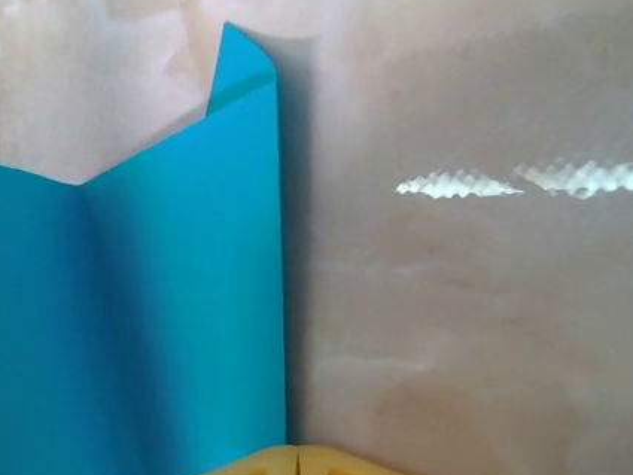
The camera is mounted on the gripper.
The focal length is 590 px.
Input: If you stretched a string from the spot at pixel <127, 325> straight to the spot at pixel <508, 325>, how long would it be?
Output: 0.075 m
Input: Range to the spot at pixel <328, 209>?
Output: 0.083 m
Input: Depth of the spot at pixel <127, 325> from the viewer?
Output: 0.114 m
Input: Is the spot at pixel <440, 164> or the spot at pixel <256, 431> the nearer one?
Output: the spot at pixel <440, 164>
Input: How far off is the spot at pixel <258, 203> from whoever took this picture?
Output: 0.087 m
